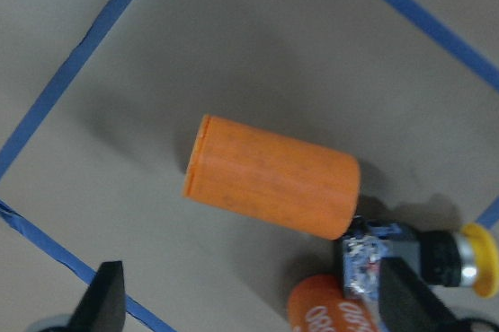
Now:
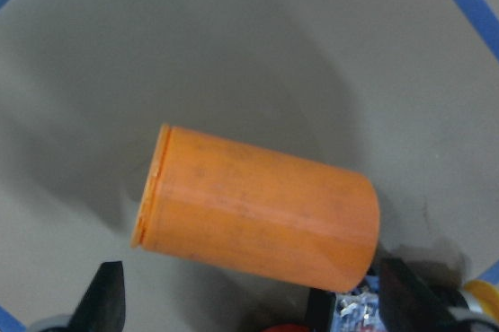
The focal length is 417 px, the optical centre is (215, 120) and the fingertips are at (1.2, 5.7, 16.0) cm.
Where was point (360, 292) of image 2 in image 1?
[362, 236]
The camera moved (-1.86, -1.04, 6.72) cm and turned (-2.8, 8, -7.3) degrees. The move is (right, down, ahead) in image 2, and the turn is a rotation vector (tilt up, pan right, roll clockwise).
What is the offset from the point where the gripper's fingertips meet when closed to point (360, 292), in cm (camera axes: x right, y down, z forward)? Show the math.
Same point in image 1: (362, 236)
Lens distortion: small
Without the rotation = (362, 236) rotated by (2.8, -8, 7.3) degrees = (284, 224)
Parallax in x = 284 - 360 = -76 px
Pixels from centre = 284 - 215 = 69 px
Depth = (focal length * move right - pixels from centre * move ahead) / parallax = (417 * (-1.86) - 69 * 6.72) / (-76) = (-775.62 - 463.68) / (-76) = -1239.3 / (-76) = 16.3 cm
Right of the camera = (x - centre x) * depth / focal length = (360 - 215) * 16.3 / 417 = 5.7 cm
Down from the camera = (y - centre y) * depth / focal length = (292 - 120) * 16.3 / 417 = 6.7 cm
Offset = (right, down, depth) - fingertips = (5.7, 6.7, 16.3) - (1.2, 5.7, 16.0) = (4.5, 1.0, 0.3) cm
Between the fingers? maybe
